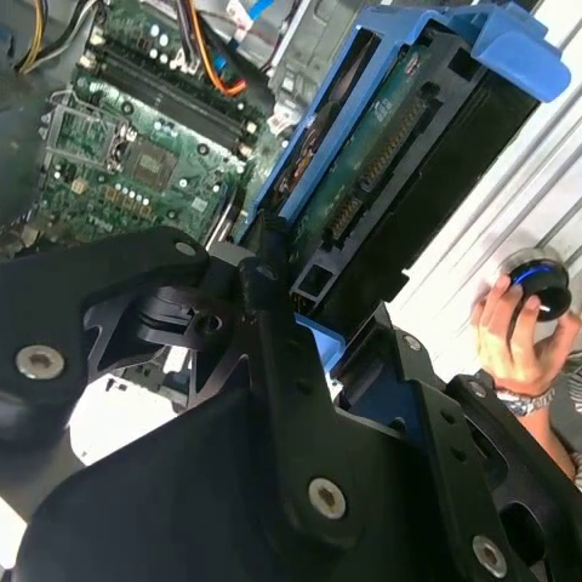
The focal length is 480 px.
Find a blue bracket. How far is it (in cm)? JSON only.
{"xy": [506, 36], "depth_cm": 9.0}
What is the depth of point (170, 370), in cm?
43.3
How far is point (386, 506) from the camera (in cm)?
7.4
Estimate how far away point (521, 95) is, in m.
0.098
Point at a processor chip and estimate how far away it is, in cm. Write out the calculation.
Pixel: (150, 163)
Endpoints: (131, 155), (170, 174)
Apparent span = sqrt((170 - 131)**2 + (174 - 155)**2) = 43 px
True span ~ 4.0 cm
Distance from the camera = focal length * true span / apparent span = 480 * 4.0 / 43 = 44.7 cm
